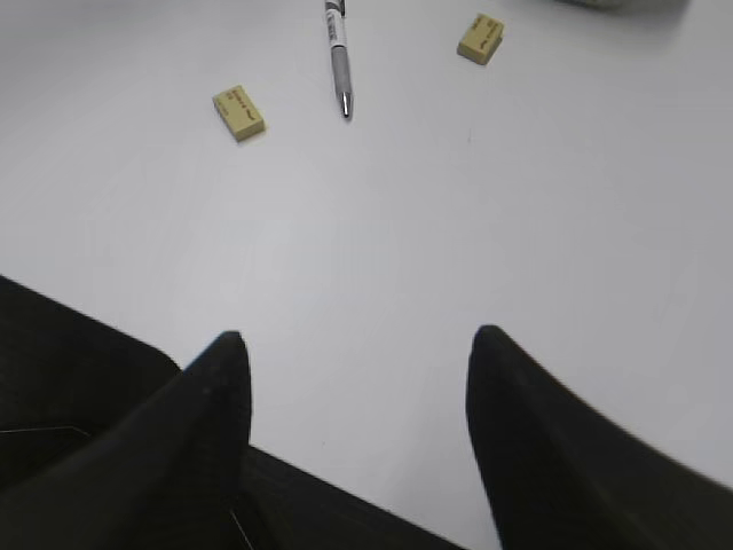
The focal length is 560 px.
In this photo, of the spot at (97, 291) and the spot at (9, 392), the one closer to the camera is the spot at (97, 291).
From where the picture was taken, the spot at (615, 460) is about 0.073 m away.
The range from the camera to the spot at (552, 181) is 0.369 m.
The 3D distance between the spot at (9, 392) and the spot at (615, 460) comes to 1.209 m.
